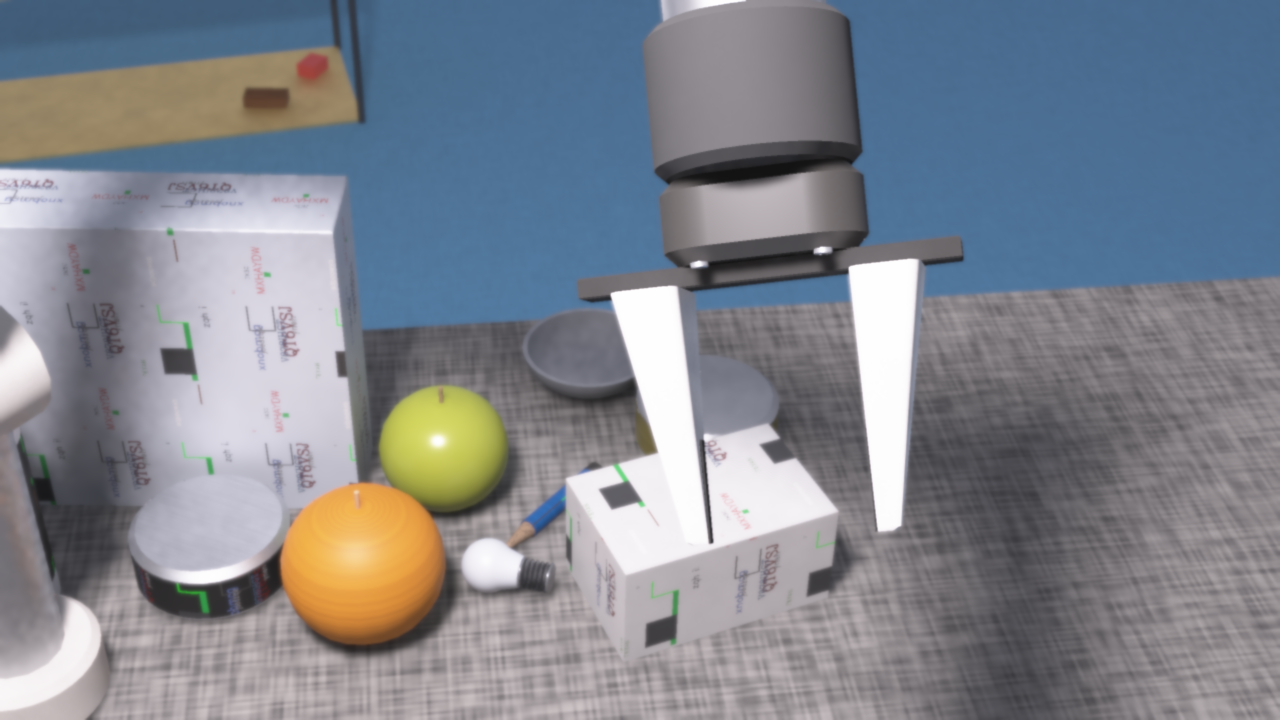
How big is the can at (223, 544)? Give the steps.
Real size: about 8.0 cm
Opposite edges: (132, 563), (286, 532)
Apparent size = sqrt((286 - 132)^2 + (563 - 532)^2) = 157 px
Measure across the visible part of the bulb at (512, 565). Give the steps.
Real size: about 4.9 cm
Opposite edges: (461, 565), (554, 565)
Apparent size = 554 - 461 = 93 px
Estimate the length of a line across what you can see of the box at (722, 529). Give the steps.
Real size: about 14.2 cm
Opposite edges: (574, 576), (826, 497)
Apparent size = sqrt((826 - 574)^2 + (576 - 497)^2) = 264 px
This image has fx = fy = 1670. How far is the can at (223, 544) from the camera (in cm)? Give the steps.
Distance = focal length * real size / apparent size = 1670 * 8.0 / 157 = 85.1 cm
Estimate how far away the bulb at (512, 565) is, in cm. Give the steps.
Distance = focal length * real size / apparent size = 1670 * 4.9 / 93 = 88.0 cm
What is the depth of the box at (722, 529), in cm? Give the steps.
Distance = focal length * real size / apparent size = 1670 * 14.2 / 264 = 89.8 cm
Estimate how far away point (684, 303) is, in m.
0.46
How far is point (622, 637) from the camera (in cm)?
85.7
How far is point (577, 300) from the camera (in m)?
2.30
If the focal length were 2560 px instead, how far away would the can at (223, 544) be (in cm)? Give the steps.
Distance = focal length * real size / apparent size = 2560 * 8.0 / 157 = 130.4 cm
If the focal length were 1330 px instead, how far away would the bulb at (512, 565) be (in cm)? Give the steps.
Distance = focal length * real size / apparent size = 1330 * 4.9 / 93 = 70.1 cm
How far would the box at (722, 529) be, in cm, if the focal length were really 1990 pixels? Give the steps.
Distance = focal length * real size / apparent size = 1990 * 14.2 / 264 = 107.0 cm
